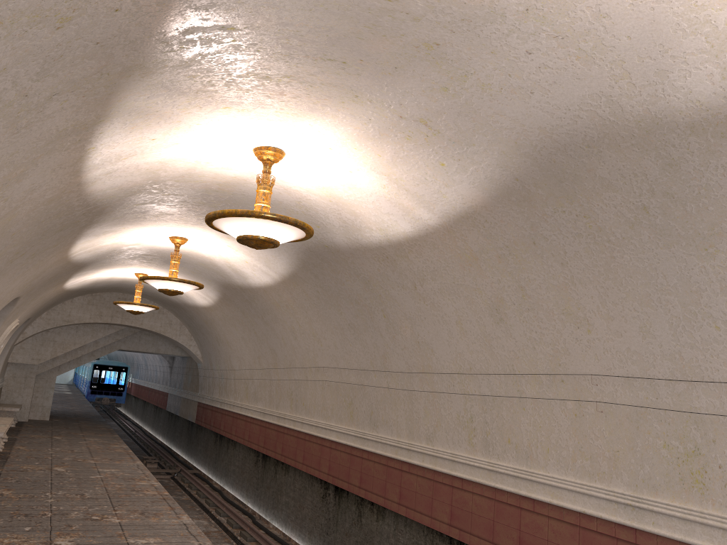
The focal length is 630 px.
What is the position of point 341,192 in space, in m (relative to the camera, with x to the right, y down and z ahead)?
(-0.23, -0.84, 6.64)

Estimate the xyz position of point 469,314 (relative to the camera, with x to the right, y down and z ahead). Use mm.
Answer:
(1142, 454, 6772)

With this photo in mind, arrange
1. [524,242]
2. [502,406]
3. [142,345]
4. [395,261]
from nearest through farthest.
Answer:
[524,242]
[502,406]
[395,261]
[142,345]

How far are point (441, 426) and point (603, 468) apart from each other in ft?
8.33

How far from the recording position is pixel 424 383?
8.01 metres

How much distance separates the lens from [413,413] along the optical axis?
829 centimetres

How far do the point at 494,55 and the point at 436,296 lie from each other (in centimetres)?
364

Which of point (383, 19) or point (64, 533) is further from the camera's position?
point (64, 533)

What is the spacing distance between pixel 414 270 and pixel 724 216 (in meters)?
3.64

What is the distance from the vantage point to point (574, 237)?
5.02 meters

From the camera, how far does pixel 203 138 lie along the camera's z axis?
5569 millimetres

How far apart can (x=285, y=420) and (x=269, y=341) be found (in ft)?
5.42

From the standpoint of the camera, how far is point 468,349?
7.01m

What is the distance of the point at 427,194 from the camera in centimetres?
587

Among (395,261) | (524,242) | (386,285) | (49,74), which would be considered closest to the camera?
(49,74)

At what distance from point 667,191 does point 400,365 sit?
4918 mm

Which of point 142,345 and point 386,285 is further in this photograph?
point 142,345

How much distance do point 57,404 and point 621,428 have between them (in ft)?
87.9

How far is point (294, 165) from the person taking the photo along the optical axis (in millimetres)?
6299

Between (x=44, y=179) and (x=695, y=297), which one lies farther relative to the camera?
(x=44, y=179)

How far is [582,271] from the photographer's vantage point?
5.17 meters

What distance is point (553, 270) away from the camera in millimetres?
5423

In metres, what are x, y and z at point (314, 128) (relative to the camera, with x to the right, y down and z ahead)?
(-0.41, -1.23, 5.37)
